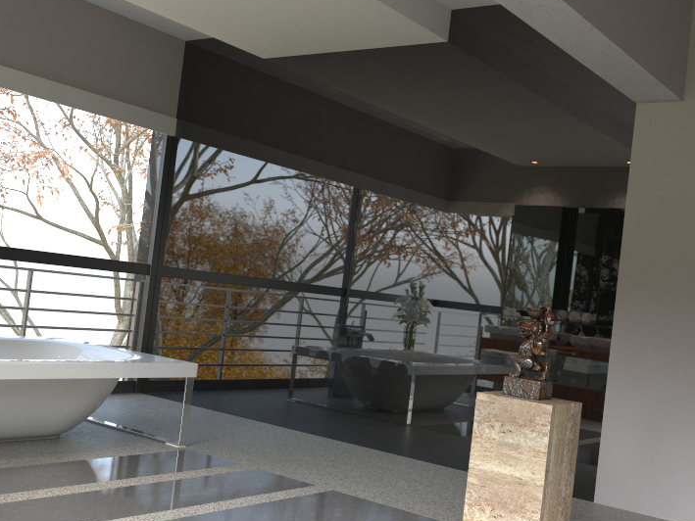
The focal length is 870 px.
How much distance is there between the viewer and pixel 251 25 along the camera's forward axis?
6051 millimetres

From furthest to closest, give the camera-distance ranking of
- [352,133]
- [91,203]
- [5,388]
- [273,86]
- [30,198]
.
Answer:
[91,203] > [30,198] > [273,86] > [352,133] > [5,388]

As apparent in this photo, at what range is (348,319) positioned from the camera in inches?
240

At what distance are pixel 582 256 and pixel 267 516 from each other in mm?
2424

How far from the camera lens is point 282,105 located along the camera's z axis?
670cm

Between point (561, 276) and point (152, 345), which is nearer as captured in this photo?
point (561, 276)

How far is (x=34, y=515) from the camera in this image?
3.53m

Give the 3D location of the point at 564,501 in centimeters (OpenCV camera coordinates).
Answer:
(85, 95, 337)

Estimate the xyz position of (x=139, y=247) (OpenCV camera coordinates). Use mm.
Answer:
(-2726, -172, 11580)

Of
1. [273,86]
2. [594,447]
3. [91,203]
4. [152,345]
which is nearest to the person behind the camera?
[594,447]

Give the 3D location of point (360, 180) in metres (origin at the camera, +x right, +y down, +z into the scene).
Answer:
(0.09, -0.56, 6.16)

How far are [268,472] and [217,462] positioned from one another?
319 millimetres

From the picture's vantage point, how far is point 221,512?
3858 mm

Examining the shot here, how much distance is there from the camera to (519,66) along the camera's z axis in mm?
5474

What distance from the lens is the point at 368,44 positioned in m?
6.13

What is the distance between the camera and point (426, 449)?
5.60m

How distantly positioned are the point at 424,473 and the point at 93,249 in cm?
486

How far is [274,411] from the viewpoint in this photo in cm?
643

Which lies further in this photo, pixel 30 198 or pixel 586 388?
pixel 30 198

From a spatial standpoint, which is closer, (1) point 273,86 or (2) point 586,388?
(2) point 586,388

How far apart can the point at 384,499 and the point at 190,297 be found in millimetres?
3199

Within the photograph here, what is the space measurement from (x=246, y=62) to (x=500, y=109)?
7.82 feet

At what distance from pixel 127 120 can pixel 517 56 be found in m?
3.23
